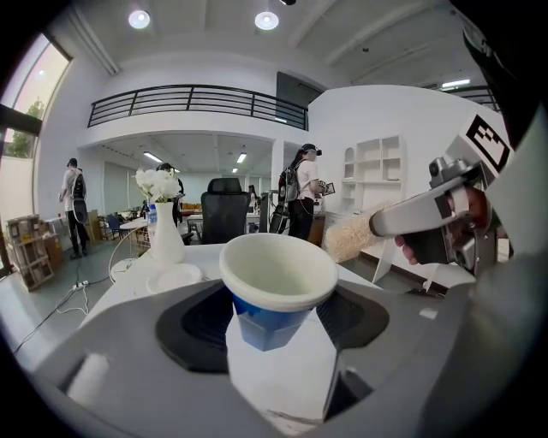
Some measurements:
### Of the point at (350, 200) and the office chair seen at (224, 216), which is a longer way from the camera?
point at (350, 200)

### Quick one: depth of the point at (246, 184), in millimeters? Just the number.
5733

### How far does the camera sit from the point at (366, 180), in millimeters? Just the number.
1834

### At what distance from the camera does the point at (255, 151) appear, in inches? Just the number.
160.9

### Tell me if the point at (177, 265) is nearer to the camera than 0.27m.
No.

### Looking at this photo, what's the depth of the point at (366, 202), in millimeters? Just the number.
1870

